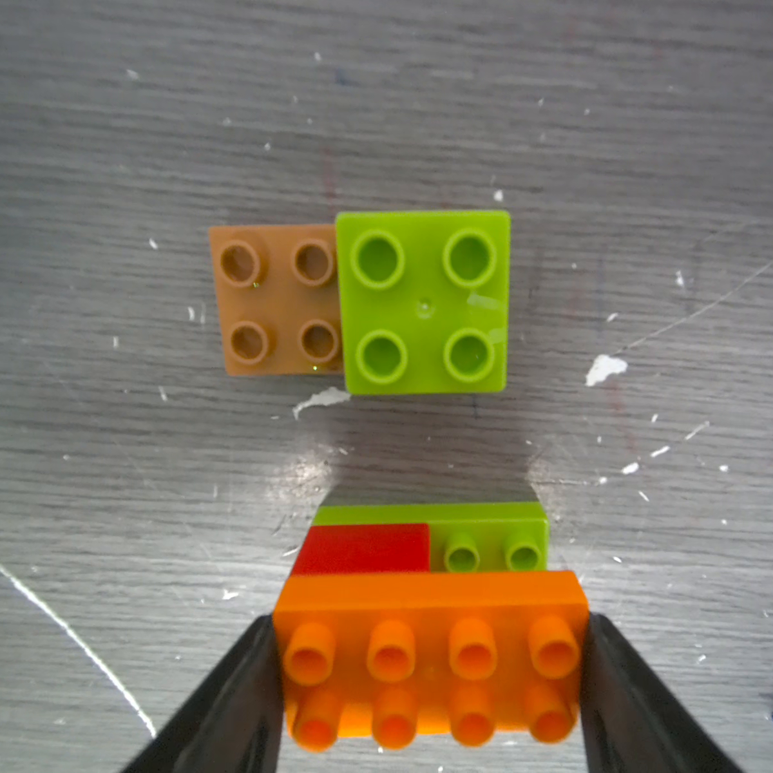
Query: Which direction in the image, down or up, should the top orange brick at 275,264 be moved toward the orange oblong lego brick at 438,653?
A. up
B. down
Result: B
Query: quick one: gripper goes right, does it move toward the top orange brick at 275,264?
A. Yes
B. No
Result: B
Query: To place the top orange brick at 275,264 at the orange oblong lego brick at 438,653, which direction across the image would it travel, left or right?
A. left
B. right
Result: B
